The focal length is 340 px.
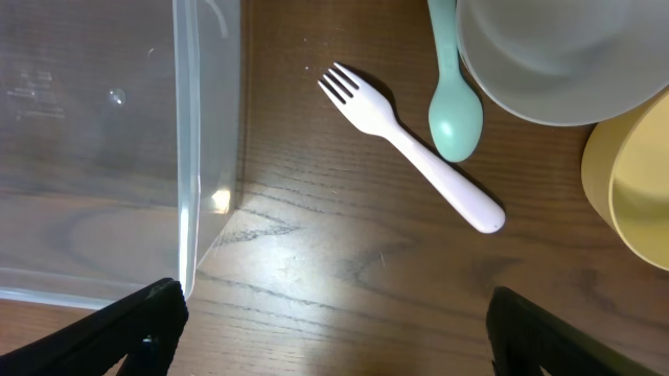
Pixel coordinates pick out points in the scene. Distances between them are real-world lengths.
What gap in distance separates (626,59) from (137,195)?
0.33 m

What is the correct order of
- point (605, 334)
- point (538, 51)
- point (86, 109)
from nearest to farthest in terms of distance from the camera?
point (538, 51)
point (86, 109)
point (605, 334)

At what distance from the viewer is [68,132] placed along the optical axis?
243mm

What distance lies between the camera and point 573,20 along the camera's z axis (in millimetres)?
201

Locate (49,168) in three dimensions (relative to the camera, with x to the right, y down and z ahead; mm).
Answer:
(-212, -14, 253)

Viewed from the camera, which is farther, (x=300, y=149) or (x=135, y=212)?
(x=135, y=212)

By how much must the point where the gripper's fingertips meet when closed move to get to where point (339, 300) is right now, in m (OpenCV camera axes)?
(0.006, 0.055, 0.173)

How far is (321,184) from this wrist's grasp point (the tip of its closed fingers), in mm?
152

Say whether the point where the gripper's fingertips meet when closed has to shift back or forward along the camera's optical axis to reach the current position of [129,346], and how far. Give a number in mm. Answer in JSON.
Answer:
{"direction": "back", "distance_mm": 22}

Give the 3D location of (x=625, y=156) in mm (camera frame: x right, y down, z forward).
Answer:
(190, -20, 217)

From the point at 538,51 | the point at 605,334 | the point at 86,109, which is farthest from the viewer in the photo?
the point at 605,334

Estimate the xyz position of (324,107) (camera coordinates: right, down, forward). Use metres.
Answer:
(-0.005, -0.053, 0.227)

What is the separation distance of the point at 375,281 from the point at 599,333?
17.8 cm

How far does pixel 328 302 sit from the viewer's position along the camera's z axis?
26.9 centimetres

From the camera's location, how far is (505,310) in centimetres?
8.6

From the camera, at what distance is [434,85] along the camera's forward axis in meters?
0.22

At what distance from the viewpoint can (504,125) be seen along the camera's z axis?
0.726 feet

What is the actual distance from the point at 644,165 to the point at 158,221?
0.34m

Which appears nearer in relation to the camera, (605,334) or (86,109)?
(86,109)

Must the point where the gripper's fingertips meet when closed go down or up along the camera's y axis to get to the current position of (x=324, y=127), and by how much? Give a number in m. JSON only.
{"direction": "up", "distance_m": 0.075}

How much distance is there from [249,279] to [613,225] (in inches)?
9.56

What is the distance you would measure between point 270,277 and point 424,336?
0.437 feet

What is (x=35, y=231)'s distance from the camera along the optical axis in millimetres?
270

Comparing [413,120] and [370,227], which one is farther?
[370,227]

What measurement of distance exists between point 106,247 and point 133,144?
0.298ft

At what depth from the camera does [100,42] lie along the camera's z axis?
0.22 meters

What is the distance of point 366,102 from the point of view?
0.701 ft
